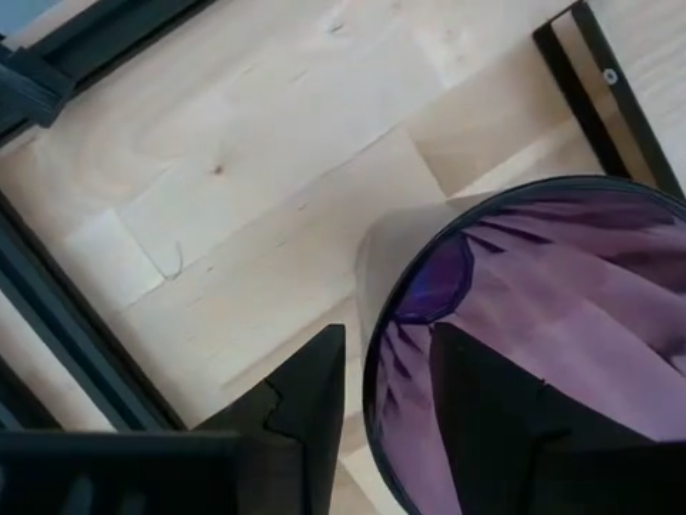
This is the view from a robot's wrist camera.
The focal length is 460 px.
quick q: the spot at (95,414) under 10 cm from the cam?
No
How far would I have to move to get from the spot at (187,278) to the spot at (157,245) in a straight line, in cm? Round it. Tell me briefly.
Roughly 2 cm.
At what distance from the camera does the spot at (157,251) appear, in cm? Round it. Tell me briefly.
24 cm.
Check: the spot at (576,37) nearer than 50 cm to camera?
Yes
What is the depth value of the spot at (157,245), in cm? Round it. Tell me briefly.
Looks like 24 cm.
